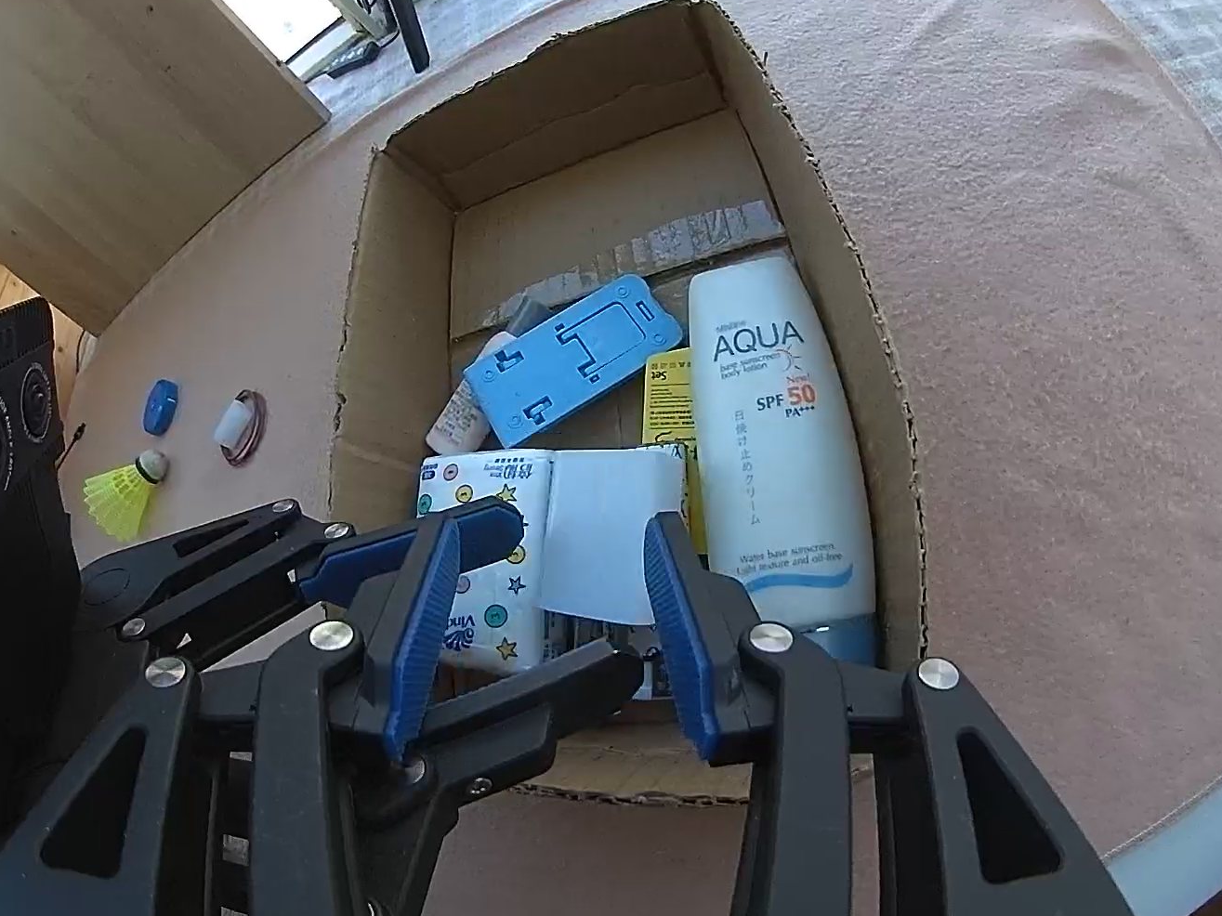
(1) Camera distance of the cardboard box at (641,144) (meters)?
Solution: 0.247 meters
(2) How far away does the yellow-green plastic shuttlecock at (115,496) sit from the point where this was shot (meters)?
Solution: 0.354 meters
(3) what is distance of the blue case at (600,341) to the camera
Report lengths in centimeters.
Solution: 20.7 centimeters
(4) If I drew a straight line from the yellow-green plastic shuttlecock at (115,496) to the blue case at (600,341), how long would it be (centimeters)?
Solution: 40.6 centimeters
